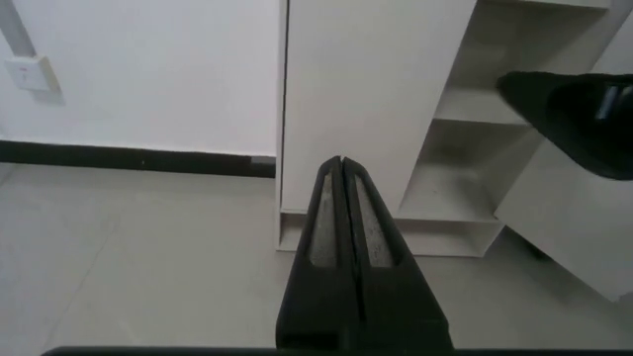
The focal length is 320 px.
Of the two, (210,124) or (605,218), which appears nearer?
(605,218)

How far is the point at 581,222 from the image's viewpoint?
440 millimetres

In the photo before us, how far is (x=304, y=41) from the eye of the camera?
13.97 inches

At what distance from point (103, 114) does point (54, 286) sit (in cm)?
32.5

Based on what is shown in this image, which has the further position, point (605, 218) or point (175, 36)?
point (175, 36)

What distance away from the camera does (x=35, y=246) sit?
0.569 metres

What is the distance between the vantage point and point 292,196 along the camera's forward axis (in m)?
0.509

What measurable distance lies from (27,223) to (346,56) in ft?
2.146

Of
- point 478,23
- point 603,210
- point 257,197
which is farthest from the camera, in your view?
point 257,197

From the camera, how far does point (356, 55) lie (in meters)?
0.369

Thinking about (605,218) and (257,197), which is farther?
(257,197)

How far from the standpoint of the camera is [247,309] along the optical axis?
52.8 cm

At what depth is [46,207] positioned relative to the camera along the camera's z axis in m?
0.628

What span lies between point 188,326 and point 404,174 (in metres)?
0.408

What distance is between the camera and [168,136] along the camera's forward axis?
67.3 centimetres

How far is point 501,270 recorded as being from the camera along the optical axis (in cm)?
63.6

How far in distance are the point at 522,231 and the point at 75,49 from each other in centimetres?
82.0

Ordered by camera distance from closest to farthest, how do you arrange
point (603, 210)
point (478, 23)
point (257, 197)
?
point (603, 210) → point (478, 23) → point (257, 197)

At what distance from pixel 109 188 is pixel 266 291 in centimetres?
40.3

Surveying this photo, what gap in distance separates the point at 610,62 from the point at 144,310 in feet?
2.351

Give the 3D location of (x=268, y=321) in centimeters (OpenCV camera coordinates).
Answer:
(-7.1, 22.4, 51.8)

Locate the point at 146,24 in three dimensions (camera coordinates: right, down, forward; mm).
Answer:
(-280, -268, 542)

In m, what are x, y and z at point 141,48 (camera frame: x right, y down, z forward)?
(-0.301, -0.236, 0.566)
